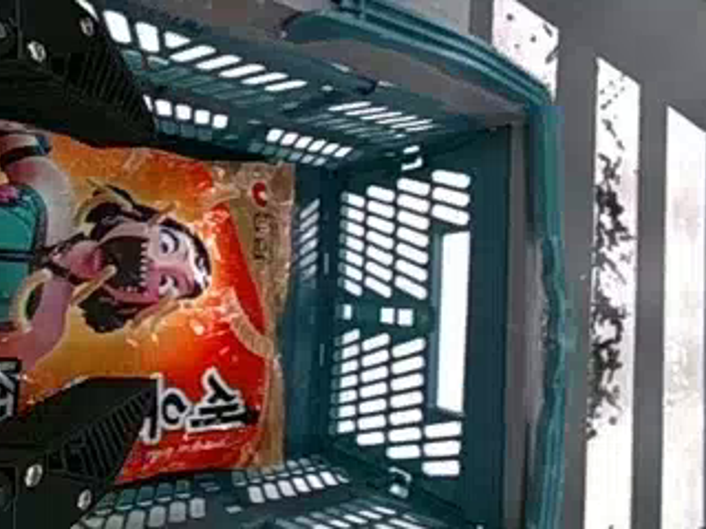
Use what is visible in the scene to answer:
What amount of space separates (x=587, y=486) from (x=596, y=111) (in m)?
1.580

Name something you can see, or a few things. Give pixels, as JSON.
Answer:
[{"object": "snack bag", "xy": [223, 247]}]

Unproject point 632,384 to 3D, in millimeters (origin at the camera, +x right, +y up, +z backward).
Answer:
(1282, -555, -2266)

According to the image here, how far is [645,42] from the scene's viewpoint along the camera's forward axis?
2432 millimetres

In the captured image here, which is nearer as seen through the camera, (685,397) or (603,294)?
(603,294)

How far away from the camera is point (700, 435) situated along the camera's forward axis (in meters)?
2.750

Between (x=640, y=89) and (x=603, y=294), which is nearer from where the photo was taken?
(x=603, y=294)

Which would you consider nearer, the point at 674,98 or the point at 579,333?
the point at 579,333

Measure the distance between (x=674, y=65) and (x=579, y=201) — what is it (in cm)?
130.5

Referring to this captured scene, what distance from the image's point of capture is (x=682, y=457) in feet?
8.542

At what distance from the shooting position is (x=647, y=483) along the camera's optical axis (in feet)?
7.666

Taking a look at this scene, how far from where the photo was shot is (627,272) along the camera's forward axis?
226.1cm

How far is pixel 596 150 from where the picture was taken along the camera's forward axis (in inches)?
82.85

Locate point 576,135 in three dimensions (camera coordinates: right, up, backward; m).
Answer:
(0.916, 0.532, -2.007)

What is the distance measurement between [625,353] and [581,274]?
52.5 cm

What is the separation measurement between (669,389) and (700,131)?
1.502m

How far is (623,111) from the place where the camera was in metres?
2.262

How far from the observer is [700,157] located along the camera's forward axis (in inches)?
112.00
